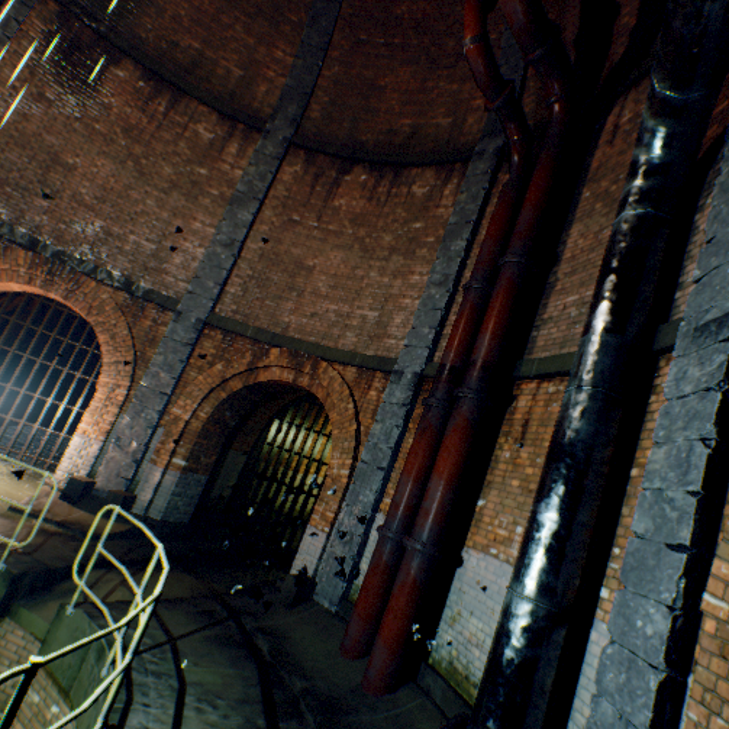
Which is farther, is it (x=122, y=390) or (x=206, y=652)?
(x=122, y=390)

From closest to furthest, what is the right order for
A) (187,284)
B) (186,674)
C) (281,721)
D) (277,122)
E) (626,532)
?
(626,532) < (281,721) < (186,674) < (187,284) < (277,122)

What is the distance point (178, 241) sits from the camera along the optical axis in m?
11.3

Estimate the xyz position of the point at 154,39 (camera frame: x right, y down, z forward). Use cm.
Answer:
(-481, -749, 1177)

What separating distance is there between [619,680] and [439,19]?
13306 mm

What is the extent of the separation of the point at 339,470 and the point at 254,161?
308 inches

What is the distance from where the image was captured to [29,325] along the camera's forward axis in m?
12.7

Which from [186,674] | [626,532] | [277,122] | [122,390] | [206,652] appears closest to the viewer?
[626,532]

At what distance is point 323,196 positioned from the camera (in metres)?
11.6

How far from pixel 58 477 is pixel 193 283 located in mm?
4958

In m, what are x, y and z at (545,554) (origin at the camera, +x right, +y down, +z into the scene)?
(1.60, 1.68, 3.87)

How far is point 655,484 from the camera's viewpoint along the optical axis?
11.1 feet

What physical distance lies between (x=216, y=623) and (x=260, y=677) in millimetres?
1423

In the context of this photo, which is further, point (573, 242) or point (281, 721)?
point (573, 242)

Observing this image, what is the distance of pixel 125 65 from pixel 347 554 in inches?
463

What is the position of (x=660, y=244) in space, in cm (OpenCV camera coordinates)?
(301, -121, 455)

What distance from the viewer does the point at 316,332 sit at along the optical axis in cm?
1036

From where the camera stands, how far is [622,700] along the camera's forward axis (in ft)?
9.33

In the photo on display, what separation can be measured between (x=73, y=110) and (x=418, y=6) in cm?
821

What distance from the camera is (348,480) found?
27.5 ft

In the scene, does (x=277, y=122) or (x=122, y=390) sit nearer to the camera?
(x=122, y=390)

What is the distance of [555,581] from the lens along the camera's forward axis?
376 centimetres

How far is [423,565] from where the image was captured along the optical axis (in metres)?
5.69
